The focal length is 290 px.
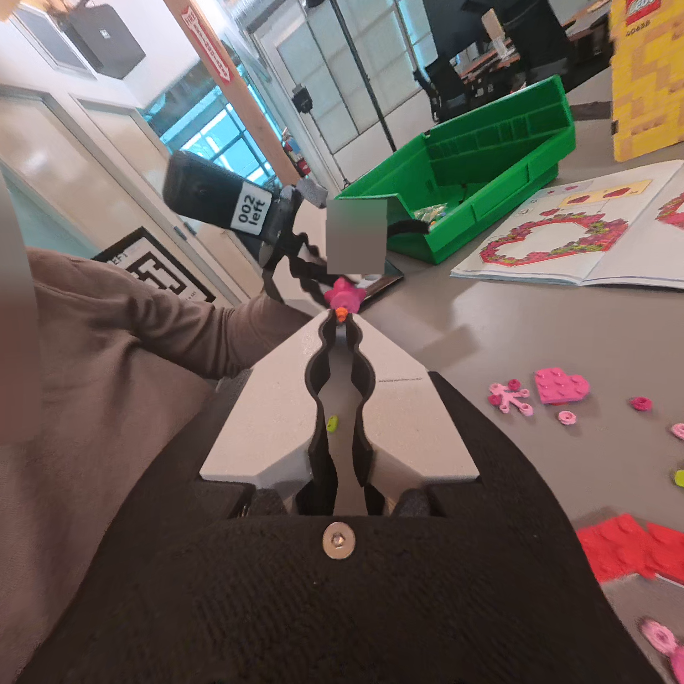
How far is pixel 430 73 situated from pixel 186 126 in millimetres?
3399

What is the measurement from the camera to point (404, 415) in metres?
0.079

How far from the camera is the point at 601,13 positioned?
173.5 cm

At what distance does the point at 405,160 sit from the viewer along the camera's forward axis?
547 millimetres

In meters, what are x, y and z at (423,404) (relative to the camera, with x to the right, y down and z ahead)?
(0.023, 0.018, 0.083)

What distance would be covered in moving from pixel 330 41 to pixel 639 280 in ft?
22.520

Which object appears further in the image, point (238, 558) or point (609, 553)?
point (609, 553)

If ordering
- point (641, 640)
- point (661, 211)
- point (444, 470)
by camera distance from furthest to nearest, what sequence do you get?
point (661, 211) → point (641, 640) → point (444, 470)

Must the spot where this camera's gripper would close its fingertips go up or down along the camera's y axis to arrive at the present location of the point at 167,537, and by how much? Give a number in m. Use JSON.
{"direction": "down", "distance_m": 0.051}

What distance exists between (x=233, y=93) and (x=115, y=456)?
118.26 inches

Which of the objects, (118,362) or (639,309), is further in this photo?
(118,362)

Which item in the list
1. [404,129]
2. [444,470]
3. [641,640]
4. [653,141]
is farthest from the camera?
[404,129]

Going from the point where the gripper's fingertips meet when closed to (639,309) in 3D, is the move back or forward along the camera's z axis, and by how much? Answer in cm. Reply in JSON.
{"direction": "forward", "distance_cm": 3.1}

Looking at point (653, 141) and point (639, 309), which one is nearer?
point (639, 309)

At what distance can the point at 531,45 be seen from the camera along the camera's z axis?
1.719 metres

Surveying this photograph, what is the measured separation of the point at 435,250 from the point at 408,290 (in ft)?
0.179

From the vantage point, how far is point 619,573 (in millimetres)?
107

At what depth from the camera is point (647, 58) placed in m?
0.252

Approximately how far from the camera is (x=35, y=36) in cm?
235.1

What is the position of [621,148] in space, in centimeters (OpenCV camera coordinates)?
(29.0, -20.1, 29.8)

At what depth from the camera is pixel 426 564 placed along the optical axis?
4.7 centimetres

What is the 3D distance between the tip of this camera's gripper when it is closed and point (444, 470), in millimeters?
101

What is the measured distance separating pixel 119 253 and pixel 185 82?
4426 mm

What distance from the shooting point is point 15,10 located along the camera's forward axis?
228.3 cm

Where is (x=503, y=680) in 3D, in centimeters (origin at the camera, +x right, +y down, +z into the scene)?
(2.1, 4.3, 3.7)

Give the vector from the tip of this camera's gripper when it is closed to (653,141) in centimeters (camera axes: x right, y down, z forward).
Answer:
(31.1, -18.6, 13.2)

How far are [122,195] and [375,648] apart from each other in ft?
11.406
